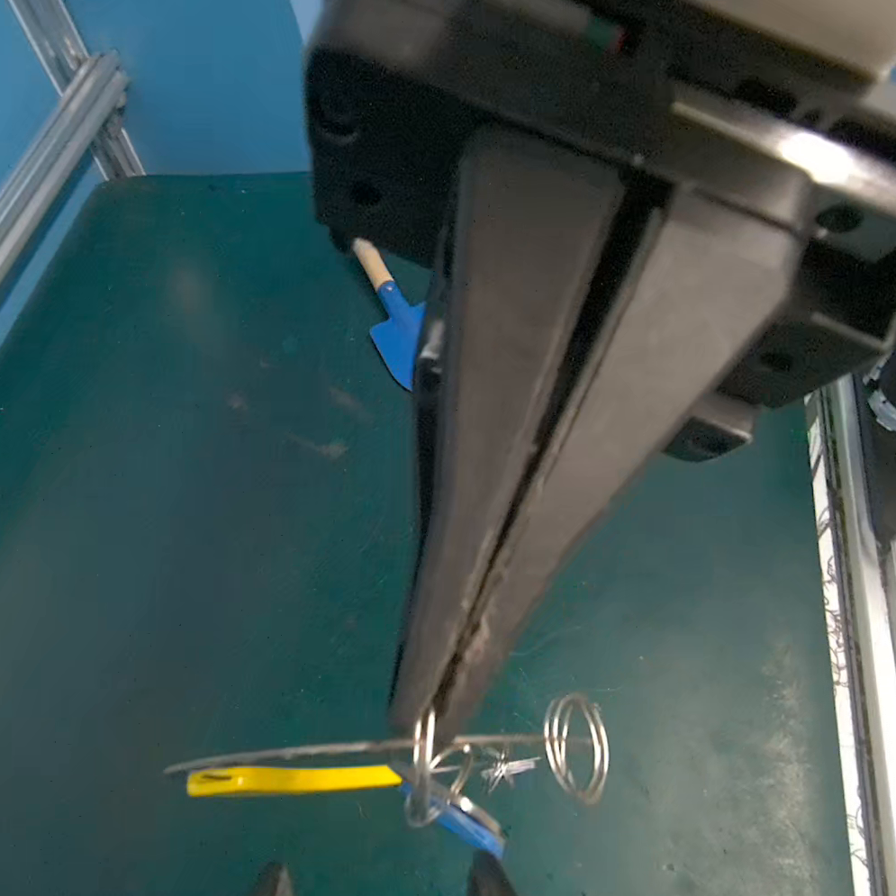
The approach depth from the fingertips to the blue toy shovel is about 44.4 cm.
Lining my fingers up with the blue toy shovel takes a sideways move of 1.6 cm right.
